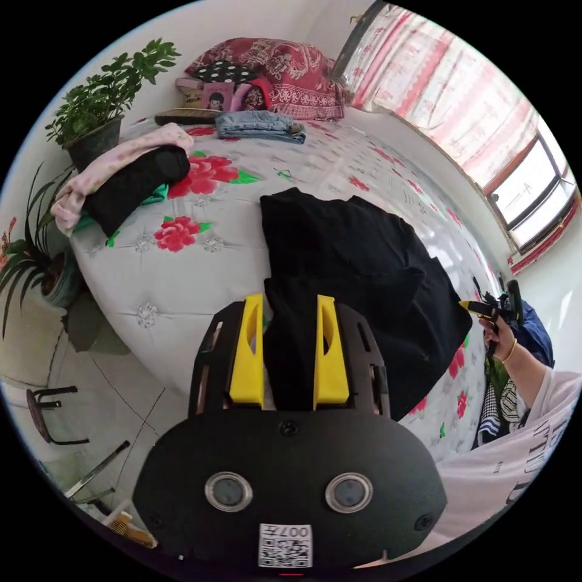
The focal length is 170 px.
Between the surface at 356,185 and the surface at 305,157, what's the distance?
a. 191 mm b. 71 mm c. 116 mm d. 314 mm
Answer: a. 191 mm
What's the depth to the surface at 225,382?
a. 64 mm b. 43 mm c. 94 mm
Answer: a. 64 mm
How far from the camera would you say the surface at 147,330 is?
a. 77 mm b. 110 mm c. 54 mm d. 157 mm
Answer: d. 157 mm
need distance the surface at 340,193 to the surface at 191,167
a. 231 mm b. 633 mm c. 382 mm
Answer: c. 382 mm
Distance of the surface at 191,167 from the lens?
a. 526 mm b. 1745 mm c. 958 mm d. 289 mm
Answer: d. 289 mm
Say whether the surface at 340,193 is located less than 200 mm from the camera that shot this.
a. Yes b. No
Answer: b. No
